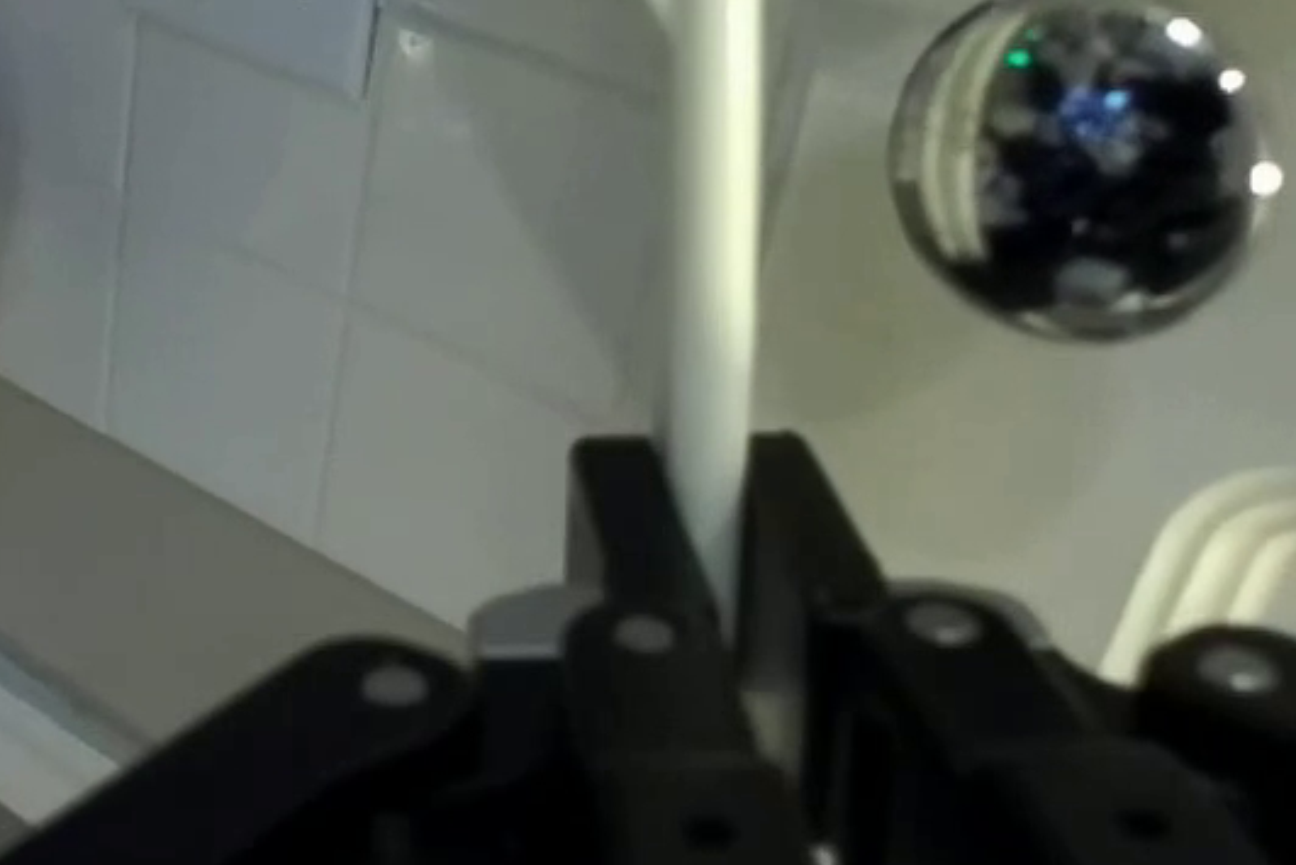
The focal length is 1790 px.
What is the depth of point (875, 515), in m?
0.19
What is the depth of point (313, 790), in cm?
10.8
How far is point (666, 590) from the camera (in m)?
0.14
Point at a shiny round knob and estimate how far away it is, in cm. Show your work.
Location: (1080, 154)
Edge pixels: (948, 28), (1212, 291)
Span in the image = sqrt((1212 - 948)**2 + (291 - 28)**2) = 373 px
Real span ~ 3.1 cm
Depth = focal length * real span / span in the image = 1790 * 3.1 / 373 = 14.9 cm
